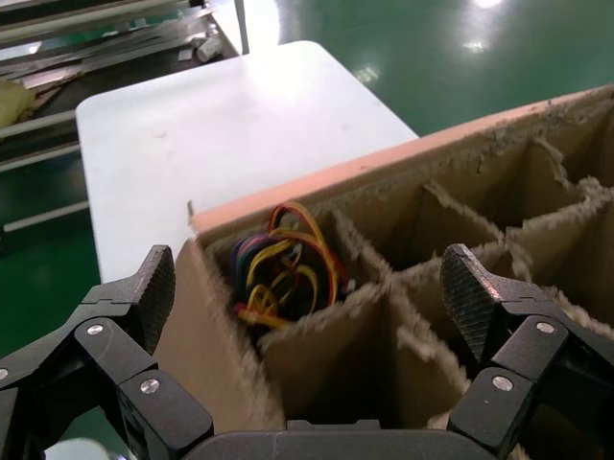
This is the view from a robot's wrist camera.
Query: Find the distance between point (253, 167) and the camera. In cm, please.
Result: 74.4 cm.
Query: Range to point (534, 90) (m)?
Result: 2.020 m.
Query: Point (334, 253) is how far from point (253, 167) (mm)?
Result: 477 mm.
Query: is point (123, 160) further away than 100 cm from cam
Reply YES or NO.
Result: NO.
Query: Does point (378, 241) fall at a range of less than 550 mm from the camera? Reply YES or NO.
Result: YES.
